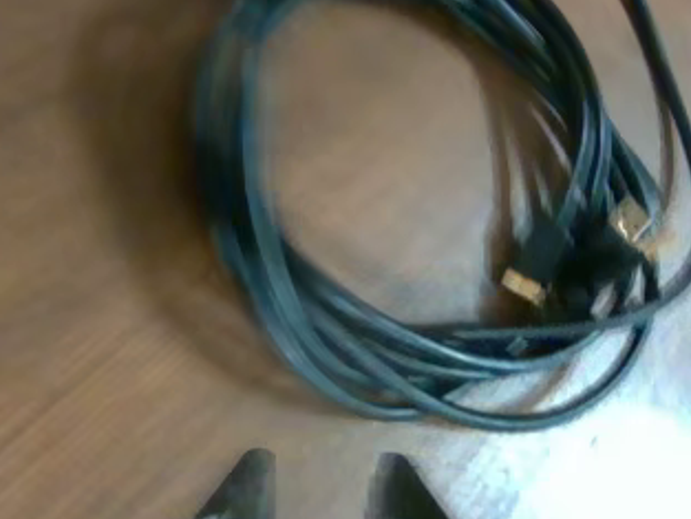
From the camera's viewpoint, the closer of the spot at pixel x=1, y=109 and the spot at pixel x=455, y=436 is the spot at pixel x=1, y=109.
Relative to the camera, the spot at pixel x=661, y=447 sits at a depth of 255 mm.
The 3D distance between the spot at pixel x=1, y=109 and the spot at pixel x=455, y=436 comes to 159 mm.
Going straight from the spot at pixel x=319, y=327 to the spot at pixel x=661, y=447 covers 142 mm.
In camera coordinates, the spot at pixel x=288, y=228 has a depth of 213 mm.
